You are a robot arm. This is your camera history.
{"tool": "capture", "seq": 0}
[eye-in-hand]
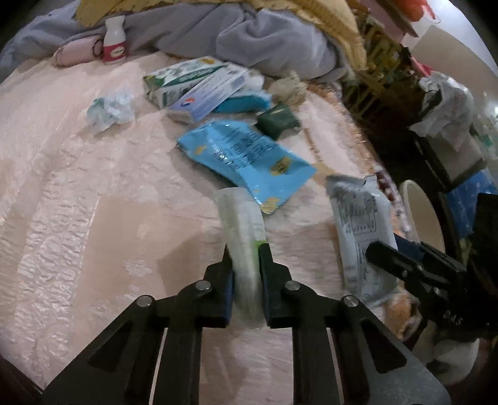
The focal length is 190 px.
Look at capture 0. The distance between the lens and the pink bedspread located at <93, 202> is 12.8 centimeters.
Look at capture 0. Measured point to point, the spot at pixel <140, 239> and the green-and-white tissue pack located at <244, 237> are 8.3 centimeters apart.
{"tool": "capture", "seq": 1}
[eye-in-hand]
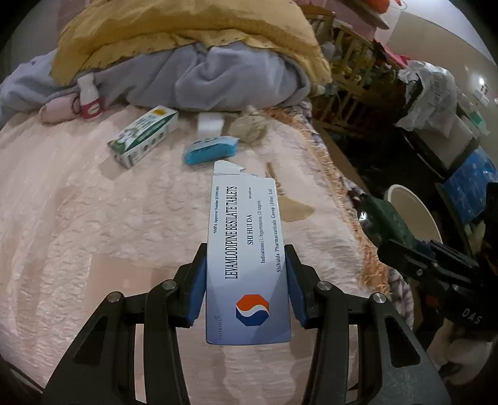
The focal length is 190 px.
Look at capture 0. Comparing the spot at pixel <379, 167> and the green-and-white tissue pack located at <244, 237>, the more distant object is the spot at pixel <379, 167>.
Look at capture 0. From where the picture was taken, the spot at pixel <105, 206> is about 13.2 centimeters away.
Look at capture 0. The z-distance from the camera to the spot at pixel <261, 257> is 10.2 centimeters.
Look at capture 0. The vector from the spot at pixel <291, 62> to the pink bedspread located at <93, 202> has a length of 33.5 centimeters.
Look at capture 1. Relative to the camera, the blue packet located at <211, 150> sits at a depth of 25.0 centimeters.
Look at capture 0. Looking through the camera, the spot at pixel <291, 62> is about 24.9 centimeters away.
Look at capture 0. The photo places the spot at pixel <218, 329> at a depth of 10.8 centimeters.
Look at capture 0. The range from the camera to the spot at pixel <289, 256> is 15.2 centimeters.
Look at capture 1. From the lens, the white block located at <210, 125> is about 27.6 centimeters away.
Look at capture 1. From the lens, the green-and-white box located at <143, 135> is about 23.7 centimeters away.
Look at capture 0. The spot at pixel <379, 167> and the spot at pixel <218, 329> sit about 32.9 centimeters from each other.
